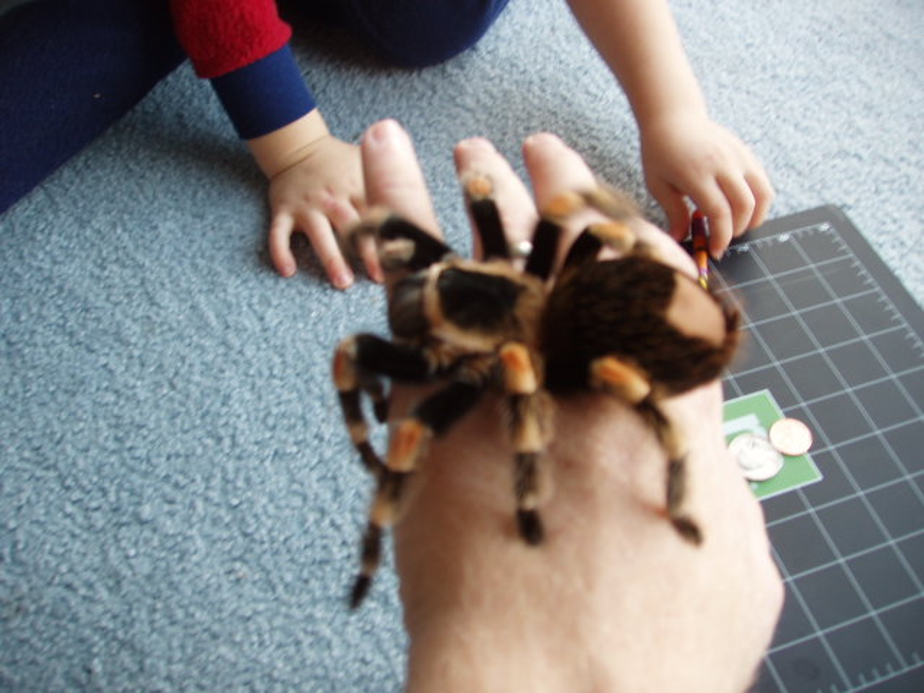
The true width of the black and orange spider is 11 cm.
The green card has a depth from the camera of 41 cm.
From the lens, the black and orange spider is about 33 cm away.
